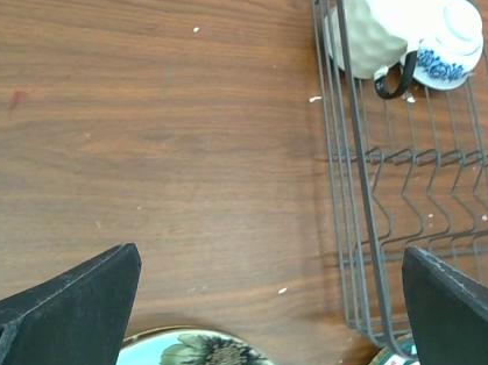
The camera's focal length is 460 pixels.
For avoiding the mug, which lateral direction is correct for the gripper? left
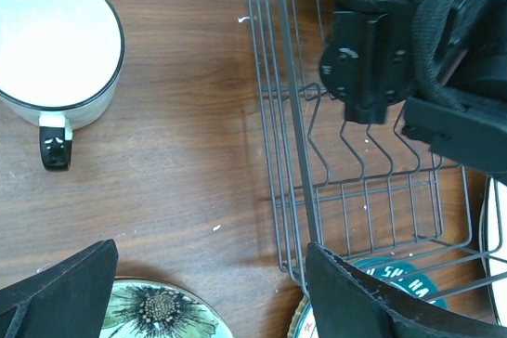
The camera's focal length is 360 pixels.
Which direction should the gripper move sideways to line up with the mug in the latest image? left
